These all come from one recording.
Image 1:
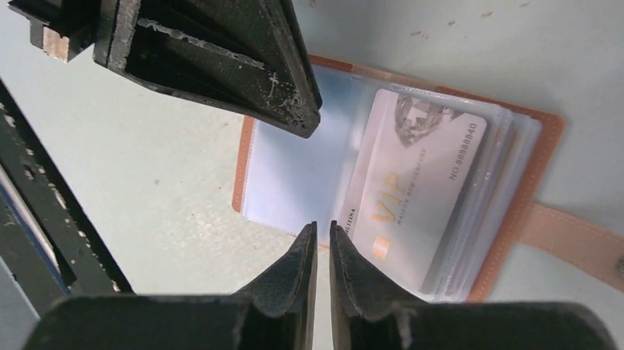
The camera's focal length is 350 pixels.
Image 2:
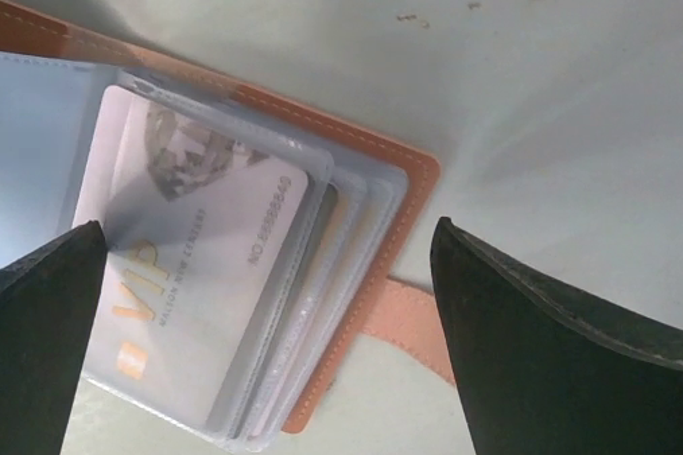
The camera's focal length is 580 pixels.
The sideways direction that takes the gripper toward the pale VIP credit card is left.
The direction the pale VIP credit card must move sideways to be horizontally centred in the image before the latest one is left.
